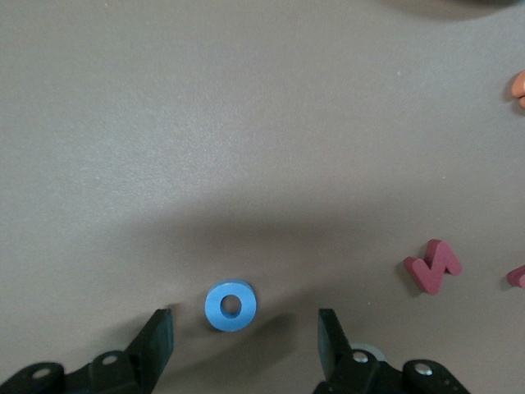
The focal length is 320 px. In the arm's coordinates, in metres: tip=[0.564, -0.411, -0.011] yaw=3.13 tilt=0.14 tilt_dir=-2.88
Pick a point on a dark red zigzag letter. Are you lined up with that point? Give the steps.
Dark red zigzag letter: pixel (431, 266)
Going straight down, the gripper lands at: (245, 320)
Offset right in the picture ≈ 0.101 m
Offset up in the picture ≈ 0.025 m
Picture right, in the arm's axes = (cos(yaw), sin(yaw)) = (cos(3.13), sin(3.13)) = (-1.000, 0.012)
Picture up, in the arm's axes = (-sin(yaw), cos(yaw)) = (-0.012, -1.000)
Move = offset right × picture right + offset up × picture up = 0.101 × (-1.000, 0.012) + 0.025 × (-0.012, -1.000) = (-0.101, -0.024) m
Goal = tip + move = (0.564, -0.411) + (-0.101, -0.024) = (0.463, -0.435) m
Length of the move = √((-0.101)² + (-0.024)²) = 0.104 m
Lined up (within 0.02 m)? 0.104 ≥ 0.02, so no
